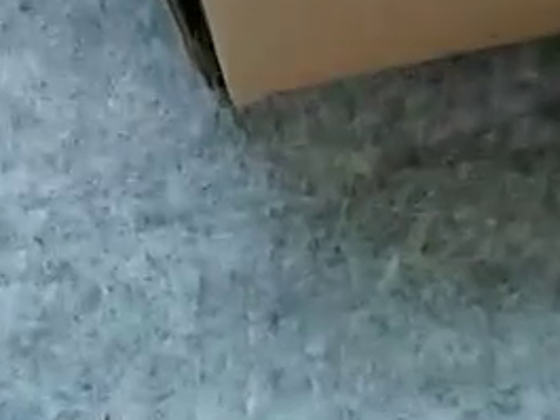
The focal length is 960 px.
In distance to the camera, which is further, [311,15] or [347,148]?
[347,148]

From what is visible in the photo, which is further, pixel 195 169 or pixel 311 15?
pixel 195 169

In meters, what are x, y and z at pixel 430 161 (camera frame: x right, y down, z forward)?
(0.020, -0.006, 0.136)

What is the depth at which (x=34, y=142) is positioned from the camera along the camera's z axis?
0.449ft

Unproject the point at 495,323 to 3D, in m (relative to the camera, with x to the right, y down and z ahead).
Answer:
(0.028, 0.015, 0.132)

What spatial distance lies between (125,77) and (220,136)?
0.054 feet

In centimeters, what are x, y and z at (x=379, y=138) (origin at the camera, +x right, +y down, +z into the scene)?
(1.3, -1.0, 13.6)

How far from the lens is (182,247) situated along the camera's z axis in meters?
0.134

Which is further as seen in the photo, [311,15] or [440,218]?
[440,218]

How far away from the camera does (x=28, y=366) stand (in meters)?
0.131

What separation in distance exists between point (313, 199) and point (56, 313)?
0.040 metres

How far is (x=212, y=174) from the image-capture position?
0.136 metres

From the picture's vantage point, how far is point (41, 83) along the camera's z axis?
0.138m

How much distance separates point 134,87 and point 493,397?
65 mm

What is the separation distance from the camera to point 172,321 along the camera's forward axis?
0.433 feet

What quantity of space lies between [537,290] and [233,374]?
0.042 meters

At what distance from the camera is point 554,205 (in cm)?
13.5

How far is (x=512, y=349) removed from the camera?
0.131m

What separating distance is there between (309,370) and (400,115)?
3.7 cm

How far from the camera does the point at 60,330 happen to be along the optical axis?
132 mm

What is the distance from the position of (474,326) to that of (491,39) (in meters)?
0.038
